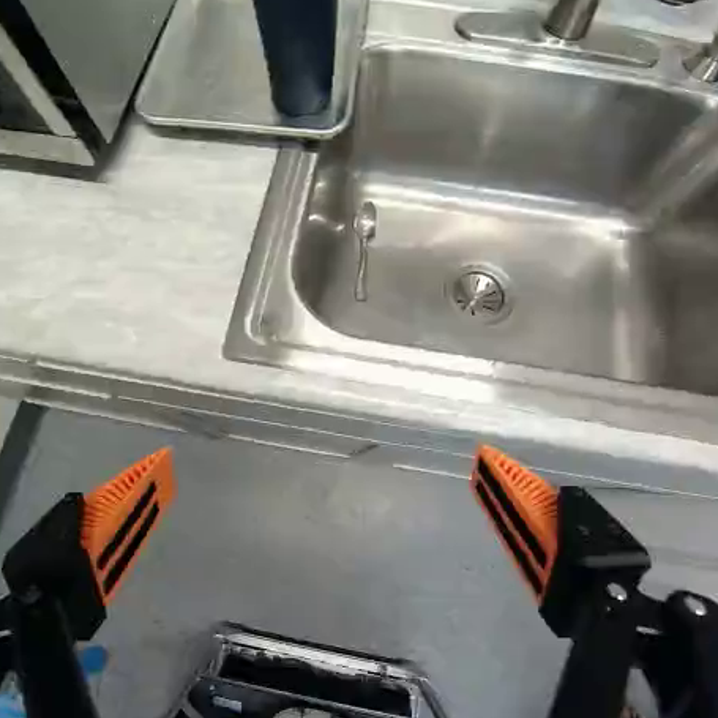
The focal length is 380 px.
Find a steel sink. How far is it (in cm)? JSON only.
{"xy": [477, 182], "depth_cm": 61.3}
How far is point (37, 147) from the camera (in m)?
0.362
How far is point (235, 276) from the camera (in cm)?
38.7
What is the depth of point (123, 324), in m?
0.375
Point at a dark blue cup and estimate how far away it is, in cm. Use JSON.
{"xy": [294, 44], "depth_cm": 34.8}
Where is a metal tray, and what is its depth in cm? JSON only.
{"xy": [199, 78], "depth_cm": 43.0}
